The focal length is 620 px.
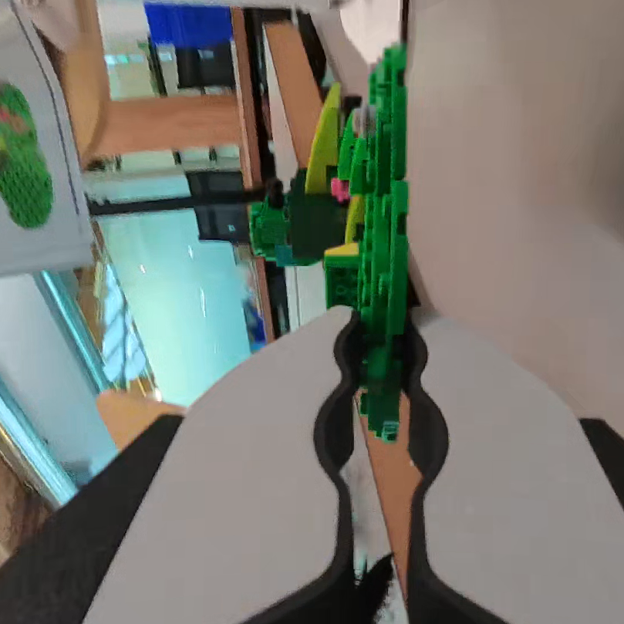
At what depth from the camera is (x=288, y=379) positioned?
0.103m

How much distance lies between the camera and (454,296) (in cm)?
28.7

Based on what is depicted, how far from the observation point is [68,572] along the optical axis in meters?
0.072

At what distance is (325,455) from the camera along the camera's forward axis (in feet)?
0.309

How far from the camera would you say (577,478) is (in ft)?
0.260

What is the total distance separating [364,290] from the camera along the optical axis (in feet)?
0.419

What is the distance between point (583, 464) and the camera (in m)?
0.082
